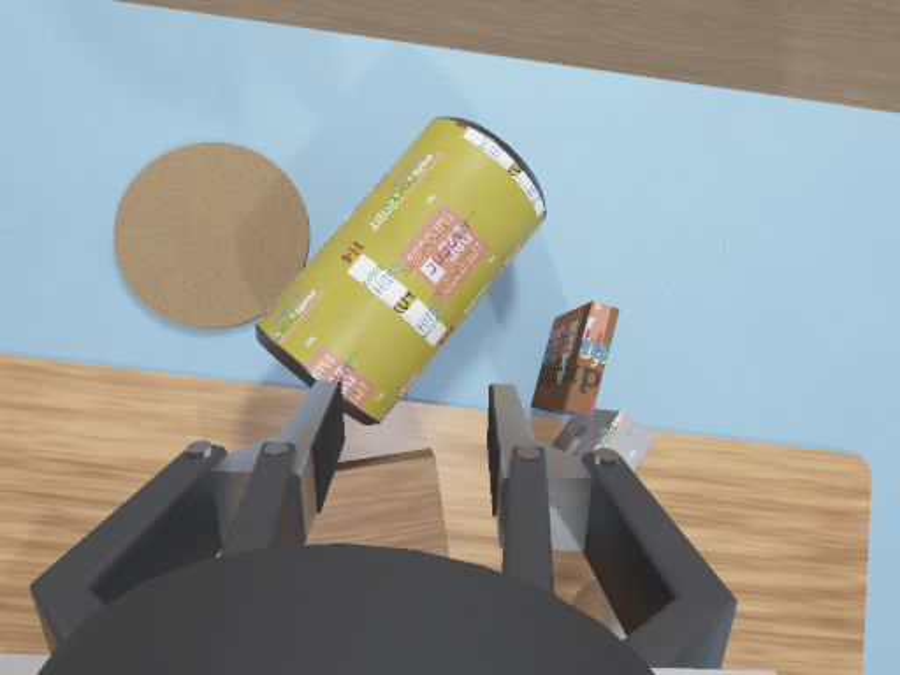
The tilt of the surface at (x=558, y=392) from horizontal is 90 degrees.
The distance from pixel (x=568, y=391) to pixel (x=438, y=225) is 3 inches.
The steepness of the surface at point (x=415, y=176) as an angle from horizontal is 33 degrees.
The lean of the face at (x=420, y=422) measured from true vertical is 90 degrees.
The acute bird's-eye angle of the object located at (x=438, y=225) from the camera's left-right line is 51 degrees.
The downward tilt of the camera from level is 83 degrees.
